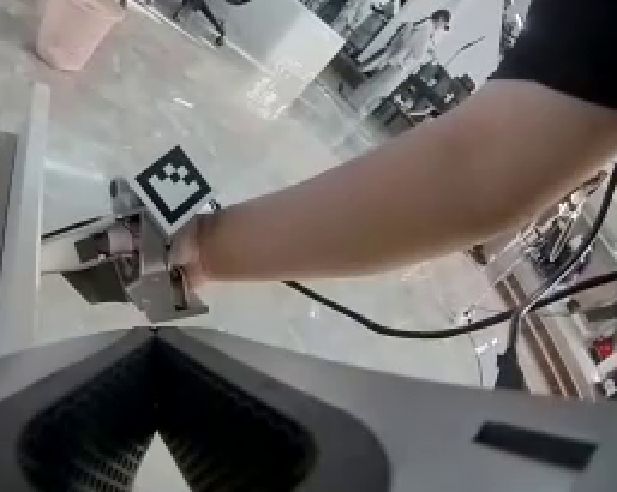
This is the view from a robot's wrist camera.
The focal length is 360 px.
[request] Is the surface at [188, 49] more distant from the camera than 8ft?
[reply] no
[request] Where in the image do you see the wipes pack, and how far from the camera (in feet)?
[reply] I can't see the wipes pack here.
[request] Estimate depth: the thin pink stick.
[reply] This photo doesn't show any thin pink stick.
